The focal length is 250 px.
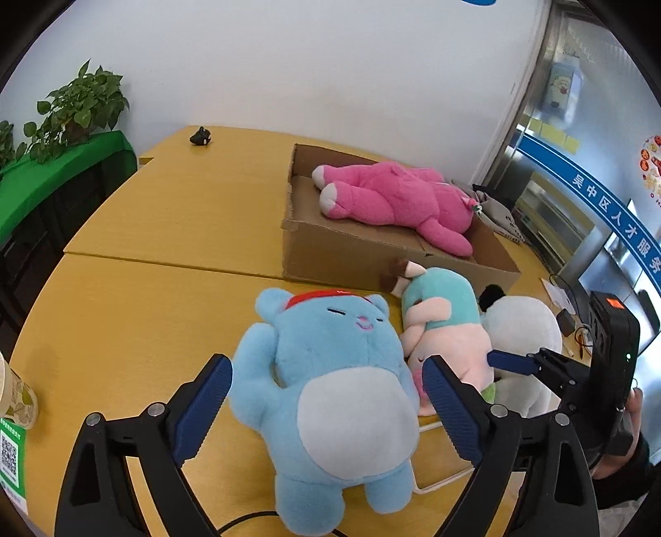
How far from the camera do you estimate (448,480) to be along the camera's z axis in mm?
189

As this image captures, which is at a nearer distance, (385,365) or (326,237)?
(385,365)

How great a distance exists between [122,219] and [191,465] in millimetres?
397

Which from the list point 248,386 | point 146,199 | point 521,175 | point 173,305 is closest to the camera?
point 248,386

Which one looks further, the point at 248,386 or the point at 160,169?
the point at 160,169

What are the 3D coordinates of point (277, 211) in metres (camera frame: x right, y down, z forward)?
(-0.089, -0.133, 0.441)

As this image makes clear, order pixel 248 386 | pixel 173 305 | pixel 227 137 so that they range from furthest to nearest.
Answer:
pixel 227 137
pixel 173 305
pixel 248 386

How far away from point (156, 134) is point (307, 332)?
1124 mm

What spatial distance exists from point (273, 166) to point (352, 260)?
1.382ft

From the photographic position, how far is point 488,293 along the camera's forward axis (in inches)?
12.63

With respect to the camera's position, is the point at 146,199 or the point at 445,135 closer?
the point at 146,199

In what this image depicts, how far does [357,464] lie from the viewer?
0.130m

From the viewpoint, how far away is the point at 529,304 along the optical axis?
265 millimetres

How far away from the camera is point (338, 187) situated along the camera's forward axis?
428 mm

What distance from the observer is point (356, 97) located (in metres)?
0.779

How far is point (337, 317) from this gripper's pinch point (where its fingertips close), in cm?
6.1

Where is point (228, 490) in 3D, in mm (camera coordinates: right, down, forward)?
(-83, 175, 150)

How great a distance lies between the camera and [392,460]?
136 millimetres

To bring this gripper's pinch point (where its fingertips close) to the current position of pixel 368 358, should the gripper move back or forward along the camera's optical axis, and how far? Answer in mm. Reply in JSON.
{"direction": "forward", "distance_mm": 42}

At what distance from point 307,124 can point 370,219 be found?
2.182 ft

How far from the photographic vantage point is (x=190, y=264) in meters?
0.305

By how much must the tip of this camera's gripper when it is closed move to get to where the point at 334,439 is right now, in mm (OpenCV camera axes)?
(5, 60, 3)

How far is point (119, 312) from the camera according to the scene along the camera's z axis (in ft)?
0.739

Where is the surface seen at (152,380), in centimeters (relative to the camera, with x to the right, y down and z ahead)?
(-17.1, 9.4, 19.5)

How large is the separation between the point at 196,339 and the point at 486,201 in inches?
37.40

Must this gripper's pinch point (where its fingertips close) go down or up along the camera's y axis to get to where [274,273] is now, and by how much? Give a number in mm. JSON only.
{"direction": "up", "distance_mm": 50}

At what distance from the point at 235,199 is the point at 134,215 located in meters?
0.195
